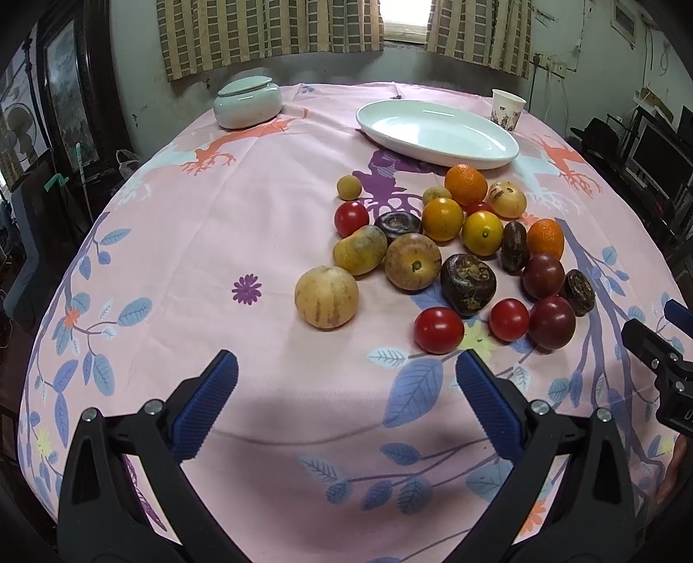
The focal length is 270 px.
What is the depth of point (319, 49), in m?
0.67
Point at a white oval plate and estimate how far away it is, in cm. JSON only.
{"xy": [434, 134], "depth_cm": 37.2}
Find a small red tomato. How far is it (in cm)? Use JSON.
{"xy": [438, 329], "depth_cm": 15.1}
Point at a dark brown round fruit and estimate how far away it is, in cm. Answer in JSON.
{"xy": [467, 282], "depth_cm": 16.9}
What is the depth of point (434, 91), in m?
0.55
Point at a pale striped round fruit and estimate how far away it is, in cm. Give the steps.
Location: (325, 294)
Endpoints: (294, 297), (358, 297)
Apparent size = 358 - 294 = 64 px
Actual size ≈ 4.1 cm
Distance from the camera = focal length × actual size / apparent size = 270 × 4.1 / 64 = 17.3 cm
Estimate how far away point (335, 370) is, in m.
0.16
